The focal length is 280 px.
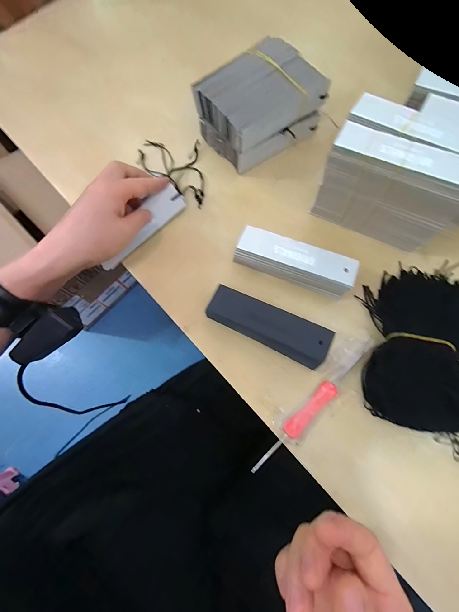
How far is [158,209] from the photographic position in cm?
33.9

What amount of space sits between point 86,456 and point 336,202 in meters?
0.444

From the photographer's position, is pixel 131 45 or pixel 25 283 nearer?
pixel 25 283

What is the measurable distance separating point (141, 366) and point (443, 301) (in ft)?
3.386

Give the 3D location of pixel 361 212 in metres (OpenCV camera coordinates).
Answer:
(0.146, -0.104, 0.305)

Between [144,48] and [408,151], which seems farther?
[144,48]

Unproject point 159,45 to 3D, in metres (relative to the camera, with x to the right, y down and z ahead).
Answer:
(-0.117, -0.436, 0.462)

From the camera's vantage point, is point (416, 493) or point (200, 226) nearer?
point (416, 493)

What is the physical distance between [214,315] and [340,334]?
137 mm

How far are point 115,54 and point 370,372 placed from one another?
23.18 inches

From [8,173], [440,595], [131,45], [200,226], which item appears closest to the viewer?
[440,595]

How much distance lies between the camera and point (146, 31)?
1.521ft

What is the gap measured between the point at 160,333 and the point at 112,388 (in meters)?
0.278

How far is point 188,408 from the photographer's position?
1.363 feet

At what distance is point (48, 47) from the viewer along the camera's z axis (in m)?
0.433

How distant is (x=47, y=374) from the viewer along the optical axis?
101.7 cm

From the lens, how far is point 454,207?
0.247m

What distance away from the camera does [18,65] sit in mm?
443

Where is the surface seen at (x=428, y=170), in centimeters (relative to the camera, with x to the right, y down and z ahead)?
(16.8, -11.5, 23.3)

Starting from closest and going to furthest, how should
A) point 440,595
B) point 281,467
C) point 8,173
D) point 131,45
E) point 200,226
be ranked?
point 440,595 < point 200,226 < point 281,467 < point 131,45 < point 8,173

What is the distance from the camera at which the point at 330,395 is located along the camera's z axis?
27.0 centimetres

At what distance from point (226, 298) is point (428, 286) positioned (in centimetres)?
21.1

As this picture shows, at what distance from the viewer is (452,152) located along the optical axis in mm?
238
